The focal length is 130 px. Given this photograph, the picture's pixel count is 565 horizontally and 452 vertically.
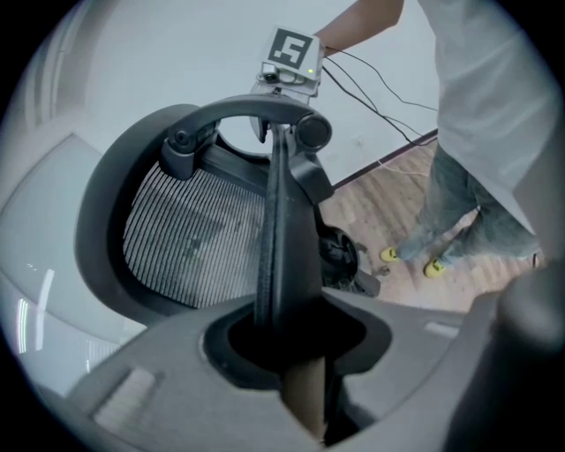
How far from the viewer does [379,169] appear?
101.9 cm

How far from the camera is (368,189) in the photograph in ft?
3.387

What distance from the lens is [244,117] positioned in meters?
0.726

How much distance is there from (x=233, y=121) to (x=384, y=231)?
4.269ft

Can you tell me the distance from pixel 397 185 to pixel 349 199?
1.400 feet

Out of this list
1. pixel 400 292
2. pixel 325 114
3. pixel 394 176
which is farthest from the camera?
pixel 394 176

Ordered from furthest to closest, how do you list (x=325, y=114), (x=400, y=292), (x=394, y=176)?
(x=394, y=176)
(x=325, y=114)
(x=400, y=292)

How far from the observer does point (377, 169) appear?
1032mm

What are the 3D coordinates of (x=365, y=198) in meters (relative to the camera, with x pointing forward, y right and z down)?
(1.024, 0.660, -0.227)

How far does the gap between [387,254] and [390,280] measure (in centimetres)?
16.5

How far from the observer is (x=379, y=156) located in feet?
3.149

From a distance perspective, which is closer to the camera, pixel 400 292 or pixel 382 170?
pixel 400 292

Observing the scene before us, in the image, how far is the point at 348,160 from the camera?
1003 millimetres

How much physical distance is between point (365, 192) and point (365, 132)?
0.485m

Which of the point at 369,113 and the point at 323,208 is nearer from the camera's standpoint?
the point at 369,113

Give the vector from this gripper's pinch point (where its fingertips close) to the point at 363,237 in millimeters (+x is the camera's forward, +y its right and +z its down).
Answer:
(806, 562, 44)

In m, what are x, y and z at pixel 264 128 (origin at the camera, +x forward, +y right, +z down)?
(0.228, -0.045, -0.191)

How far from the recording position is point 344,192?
46.21 inches

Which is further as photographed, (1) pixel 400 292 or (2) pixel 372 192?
(2) pixel 372 192

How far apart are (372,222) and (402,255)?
34.4 centimetres

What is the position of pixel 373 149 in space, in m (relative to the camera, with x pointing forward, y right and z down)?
(0.917, 0.730, -0.635)

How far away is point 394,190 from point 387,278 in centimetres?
68.0

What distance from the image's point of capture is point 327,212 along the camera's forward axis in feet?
3.990

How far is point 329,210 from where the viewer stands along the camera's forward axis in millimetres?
1207

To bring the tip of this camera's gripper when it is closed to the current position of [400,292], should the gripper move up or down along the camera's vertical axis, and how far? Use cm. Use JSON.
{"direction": "down", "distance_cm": 35.5}

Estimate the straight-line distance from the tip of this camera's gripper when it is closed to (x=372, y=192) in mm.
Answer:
1190
